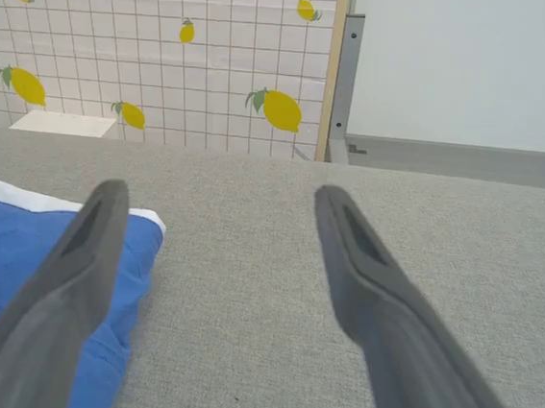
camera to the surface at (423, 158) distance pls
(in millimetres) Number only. 1237
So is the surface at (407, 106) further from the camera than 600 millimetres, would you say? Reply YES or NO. YES.
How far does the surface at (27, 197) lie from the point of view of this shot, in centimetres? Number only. 29.3
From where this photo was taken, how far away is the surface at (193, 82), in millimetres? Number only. 974
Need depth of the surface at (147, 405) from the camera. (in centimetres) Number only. 26.1
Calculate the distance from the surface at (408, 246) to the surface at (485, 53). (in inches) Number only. 33.7
